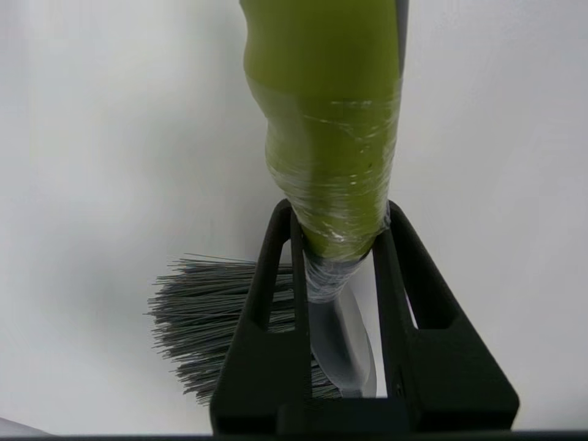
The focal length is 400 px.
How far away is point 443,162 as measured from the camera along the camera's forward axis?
17.9cm

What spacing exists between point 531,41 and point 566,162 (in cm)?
5.4

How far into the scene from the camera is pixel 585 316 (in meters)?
0.198

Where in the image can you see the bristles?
(199, 318)

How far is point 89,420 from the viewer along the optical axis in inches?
13.98

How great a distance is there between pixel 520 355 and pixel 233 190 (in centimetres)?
18.7

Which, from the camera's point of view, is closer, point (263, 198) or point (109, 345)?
point (263, 198)

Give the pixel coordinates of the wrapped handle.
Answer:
[328,122]

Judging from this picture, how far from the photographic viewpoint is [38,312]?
0.973ft

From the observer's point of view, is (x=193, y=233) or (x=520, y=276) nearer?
(x=520, y=276)

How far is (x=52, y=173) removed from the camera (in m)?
0.233

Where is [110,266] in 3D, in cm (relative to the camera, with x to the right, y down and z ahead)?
(-11.8, 2.9, 25.8)

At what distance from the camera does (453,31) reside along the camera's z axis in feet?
0.505

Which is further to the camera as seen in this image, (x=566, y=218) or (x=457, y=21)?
(x=566, y=218)

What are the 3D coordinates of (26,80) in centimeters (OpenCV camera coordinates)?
(-13.8, -7.2, 20.8)

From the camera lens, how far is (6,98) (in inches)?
8.50

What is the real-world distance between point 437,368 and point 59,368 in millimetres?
348

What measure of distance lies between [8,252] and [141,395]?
0.146 metres

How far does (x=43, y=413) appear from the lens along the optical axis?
1.201 feet
